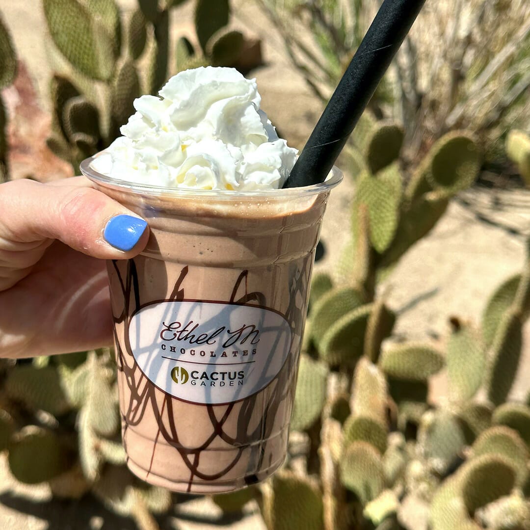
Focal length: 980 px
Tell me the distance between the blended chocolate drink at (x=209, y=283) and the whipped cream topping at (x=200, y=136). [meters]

Approximately 0.06 m

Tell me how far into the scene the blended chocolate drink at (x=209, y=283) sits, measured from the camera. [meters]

Approximately 0.35 m

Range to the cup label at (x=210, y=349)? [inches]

Approximately 14 in

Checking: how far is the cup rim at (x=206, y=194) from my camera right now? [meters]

Approximately 0.34 m

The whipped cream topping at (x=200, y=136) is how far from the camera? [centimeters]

Approximately 36 cm

